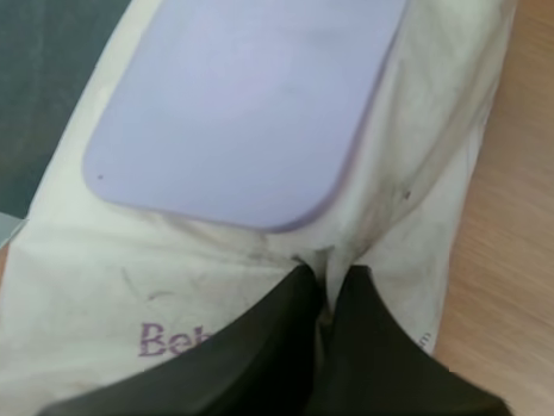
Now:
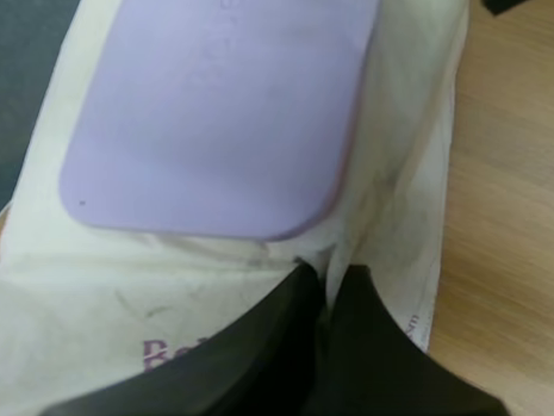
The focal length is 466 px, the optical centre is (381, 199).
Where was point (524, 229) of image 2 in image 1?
[535, 242]
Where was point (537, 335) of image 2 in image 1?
[544, 345]
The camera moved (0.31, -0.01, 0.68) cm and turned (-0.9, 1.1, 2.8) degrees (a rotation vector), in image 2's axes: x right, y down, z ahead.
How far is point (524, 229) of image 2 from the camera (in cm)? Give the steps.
Same point in image 1: (535, 242)
Lens distortion: small
Corrected for the turn = (535, 242) rotated by (0.9, -1.1, -2.8) degrees = (527, 227)
Disparity in x = 527 - 524 = 3 px, too small to triangulate
Estimated depth ~ 16.0 cm
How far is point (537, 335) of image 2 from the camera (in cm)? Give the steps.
Same point in image 1: (544, 345)
Lens distortion: small
Corrected for the turn = (544, 345) rotated by (0.9, -1.1, -2.8) degrees = (540, 328)
Disparity in y = 328 - 335 = -7 px, too small to triangulate
Estimated depth ~ 14.6 cm
